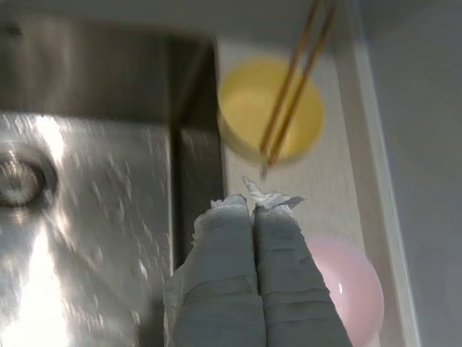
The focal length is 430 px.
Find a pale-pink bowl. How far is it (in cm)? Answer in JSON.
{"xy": [352, 291], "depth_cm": 44.4}
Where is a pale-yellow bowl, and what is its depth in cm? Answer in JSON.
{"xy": [266, 106], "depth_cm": 50.5}
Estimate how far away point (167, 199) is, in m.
0.685
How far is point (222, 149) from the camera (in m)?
0.487
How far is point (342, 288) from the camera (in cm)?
45.1
